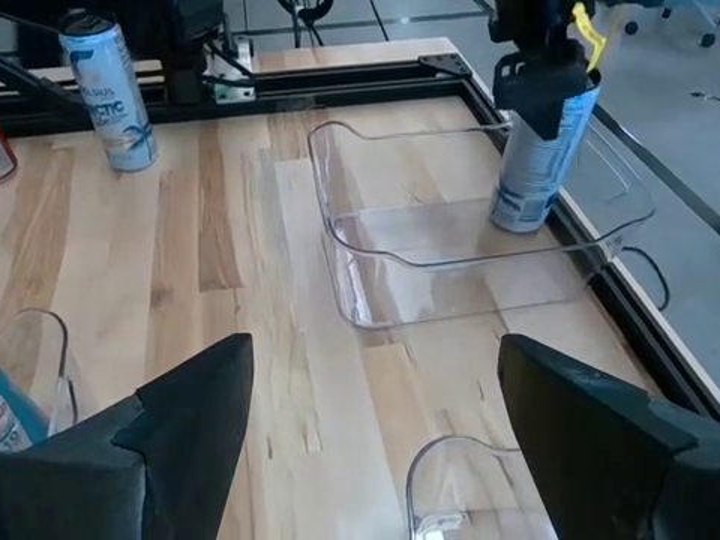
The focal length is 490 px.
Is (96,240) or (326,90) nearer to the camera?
(96,240)

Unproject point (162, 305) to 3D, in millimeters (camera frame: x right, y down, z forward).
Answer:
(-177, 32, 427)

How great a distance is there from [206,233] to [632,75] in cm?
280.2

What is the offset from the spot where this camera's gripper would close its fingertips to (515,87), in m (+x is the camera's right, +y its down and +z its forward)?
(0.096, -0.136, 0.211)

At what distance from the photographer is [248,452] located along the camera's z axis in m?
0.345

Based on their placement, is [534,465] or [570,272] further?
[570,272]

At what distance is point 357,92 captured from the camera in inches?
25.72

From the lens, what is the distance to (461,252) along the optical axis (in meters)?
0.487

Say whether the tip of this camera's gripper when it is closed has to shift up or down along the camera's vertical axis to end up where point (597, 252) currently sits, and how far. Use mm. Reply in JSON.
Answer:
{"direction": "up", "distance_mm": 34}

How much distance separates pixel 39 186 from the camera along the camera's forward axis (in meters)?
0.524

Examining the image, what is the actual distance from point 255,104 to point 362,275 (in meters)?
0.310

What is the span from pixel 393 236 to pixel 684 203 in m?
1.858

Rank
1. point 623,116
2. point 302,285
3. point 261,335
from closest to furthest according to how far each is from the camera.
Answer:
point 261,335
point 302,285
point 623,116

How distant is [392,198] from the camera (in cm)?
53.7

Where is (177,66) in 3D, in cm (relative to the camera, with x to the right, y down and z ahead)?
(-22.1, -24.6, 57.6)

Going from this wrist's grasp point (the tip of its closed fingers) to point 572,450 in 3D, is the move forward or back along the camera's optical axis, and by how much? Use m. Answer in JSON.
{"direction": "back", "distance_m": 0.029}

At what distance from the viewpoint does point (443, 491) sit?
0.335m

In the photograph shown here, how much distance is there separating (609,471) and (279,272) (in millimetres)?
404

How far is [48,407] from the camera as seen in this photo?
1.169 feet

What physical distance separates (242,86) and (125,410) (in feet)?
2.093

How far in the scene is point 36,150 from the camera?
56.7 centimetres

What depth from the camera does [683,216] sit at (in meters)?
1.850

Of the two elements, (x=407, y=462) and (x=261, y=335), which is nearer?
(x=407, y=462)

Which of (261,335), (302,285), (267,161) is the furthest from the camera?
(267,161)

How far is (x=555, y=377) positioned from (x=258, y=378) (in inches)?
12.85

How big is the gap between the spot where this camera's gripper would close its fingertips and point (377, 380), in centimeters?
28.8

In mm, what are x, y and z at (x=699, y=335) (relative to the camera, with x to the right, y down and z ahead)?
(997, 192, 1485)
